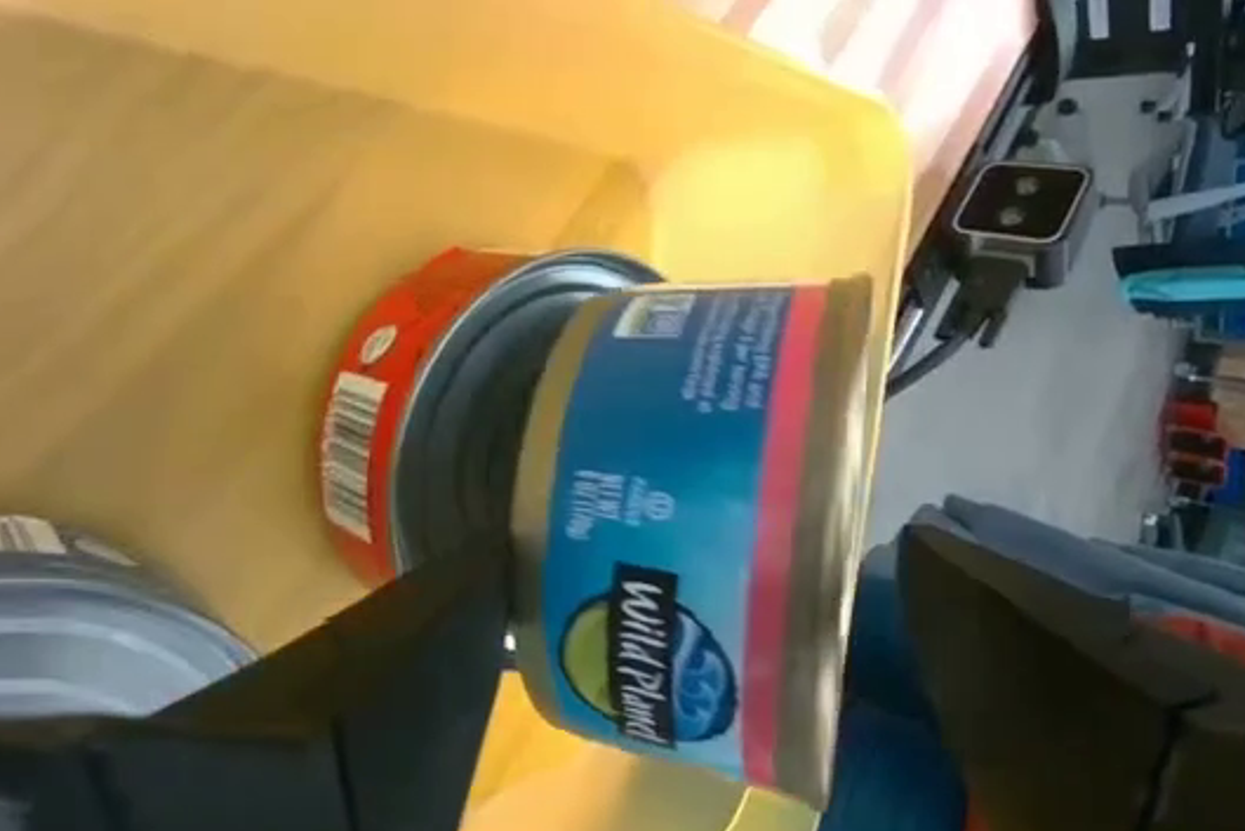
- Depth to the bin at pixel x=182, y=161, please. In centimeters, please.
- 12.2 cm
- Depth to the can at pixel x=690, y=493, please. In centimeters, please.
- 9.7 cm
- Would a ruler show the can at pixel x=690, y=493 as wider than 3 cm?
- yes
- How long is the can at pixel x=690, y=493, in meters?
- 0.069 m
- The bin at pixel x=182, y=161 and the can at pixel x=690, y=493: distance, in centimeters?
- 9.9 cm
